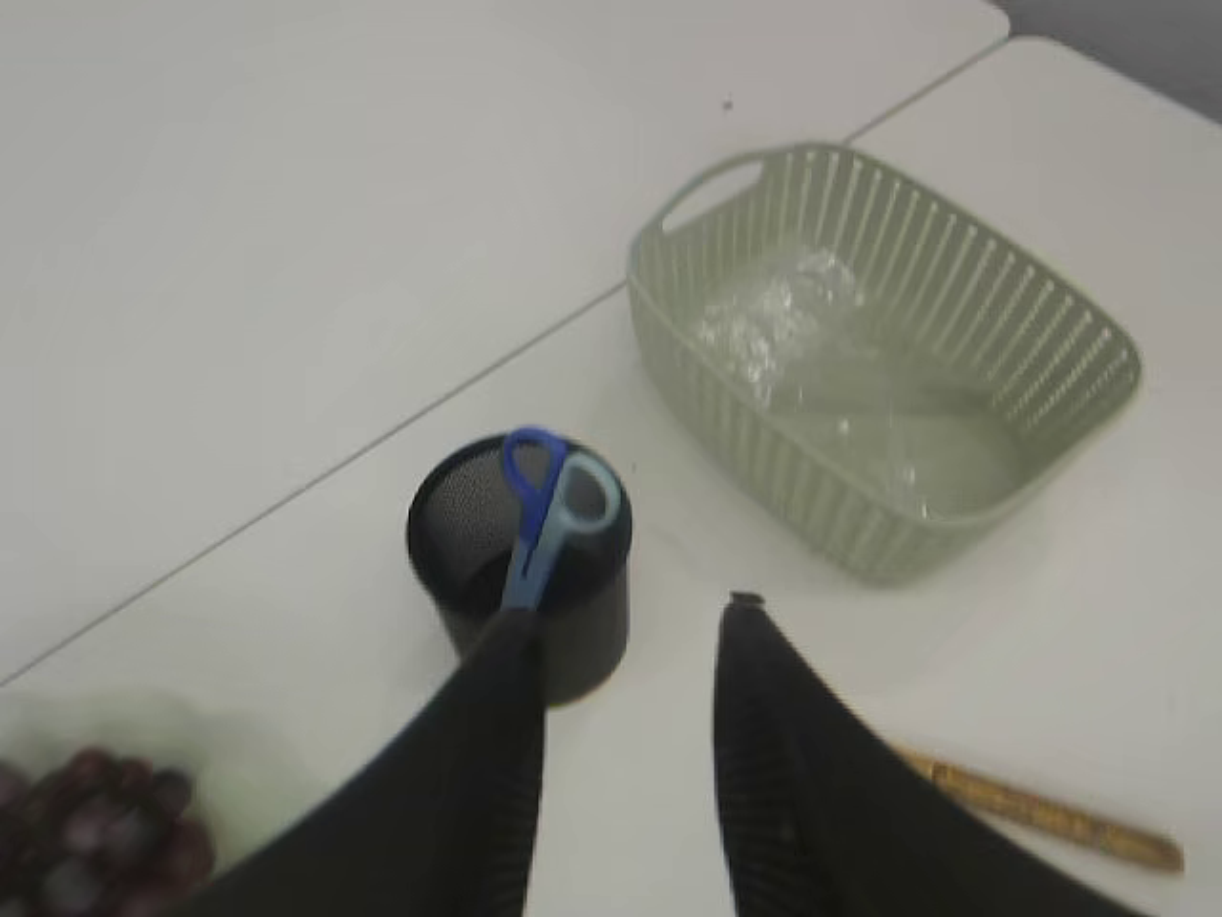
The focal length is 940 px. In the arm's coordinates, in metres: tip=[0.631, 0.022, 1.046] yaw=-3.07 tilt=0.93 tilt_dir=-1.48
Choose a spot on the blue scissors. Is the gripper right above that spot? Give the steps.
Blue scissors: pixel (548, 518)
Going straight down, the gripper lands at: (630, 907)
Offset right in the image ≈ -0.030 m
Offset up in the image ≈ 0.120 m
Image right, in the arm's axes = (cos(yaw), sin(yaw)) = (cos(-3.07), sin(-3.07)) = (-0.997, -0.072)
Image up, in the arm's axes = (-sin(yaw), cos(yaw)) = (0.072, -0.997)
Move = offset right × image right + offset up × image up = -0.030 × (-0.997, -0.072) + 0.120 × (0.072, -0.997) = (0.039, -0.117) m
New position = tip + move = (0.631, 0.022) + (0.039, -0.117) = (0.670, -0.095) m
Length of the move = √(0.039² + (-0.117)²) = 0.123 m
Lined up (within 0.02 m)? 0.123 ≥ 0.02, so no
